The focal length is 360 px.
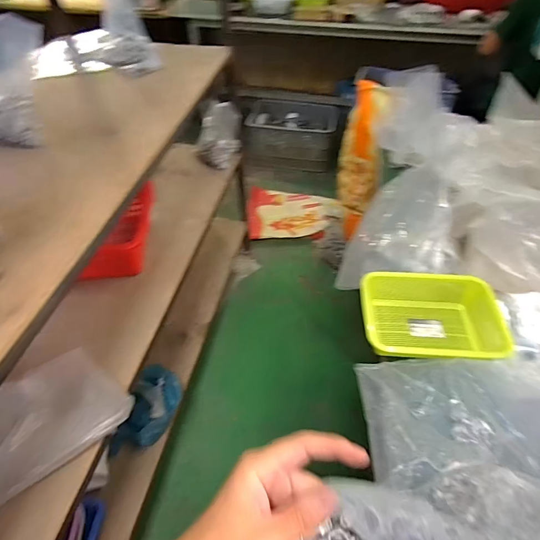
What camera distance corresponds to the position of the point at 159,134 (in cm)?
82.4

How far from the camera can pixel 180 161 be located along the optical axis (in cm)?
138.0

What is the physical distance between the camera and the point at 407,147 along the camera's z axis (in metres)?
1.121

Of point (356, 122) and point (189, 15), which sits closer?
point (356, 122)

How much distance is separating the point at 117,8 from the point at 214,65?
40.0cm

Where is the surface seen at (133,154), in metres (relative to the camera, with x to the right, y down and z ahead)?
(-0.288, -0.245, 0.772)

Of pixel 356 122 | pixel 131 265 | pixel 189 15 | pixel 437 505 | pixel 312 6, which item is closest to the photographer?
pixel 437 505

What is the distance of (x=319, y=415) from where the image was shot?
1348mm

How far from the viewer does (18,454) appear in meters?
0.697

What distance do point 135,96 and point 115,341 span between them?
62.6cm

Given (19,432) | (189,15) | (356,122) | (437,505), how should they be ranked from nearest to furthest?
(437,505) → (19,432) → (356,122) → (189,15)

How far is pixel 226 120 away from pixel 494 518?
1312mm

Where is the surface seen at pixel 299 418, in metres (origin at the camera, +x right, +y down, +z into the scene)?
(0.110, 0.551, 1.355)

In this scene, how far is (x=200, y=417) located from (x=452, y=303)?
98.8cm

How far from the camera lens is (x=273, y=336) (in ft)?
4.779

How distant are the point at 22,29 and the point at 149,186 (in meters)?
0.415

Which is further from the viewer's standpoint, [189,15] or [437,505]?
[189,15]

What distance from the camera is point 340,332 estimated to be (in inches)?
56.03

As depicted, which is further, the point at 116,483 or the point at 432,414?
the point at 116,483

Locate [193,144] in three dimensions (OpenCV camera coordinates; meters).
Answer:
(-0.291, -0.477, 1.392)

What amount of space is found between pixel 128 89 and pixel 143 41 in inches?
12.30

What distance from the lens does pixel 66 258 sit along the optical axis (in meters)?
0.599

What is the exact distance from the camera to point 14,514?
0.654 m
